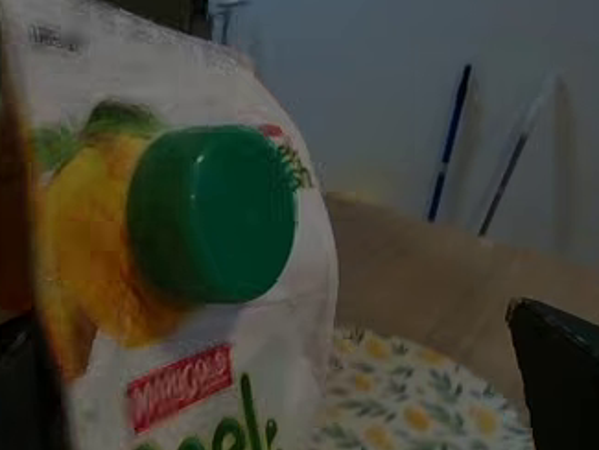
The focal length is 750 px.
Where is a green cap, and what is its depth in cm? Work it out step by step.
Location: (211, 196)
Edge pixels: (211, 128), (211, 301)
Size in the image = 301 - 128 = 173 px
True size ≈ 2.5 cm
Distance = focal length · true size / size in the image = 750 · 2.5 / 173 = 10.8 cm
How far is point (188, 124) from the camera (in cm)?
12.0
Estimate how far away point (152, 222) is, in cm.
10.2
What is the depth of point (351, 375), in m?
0.456
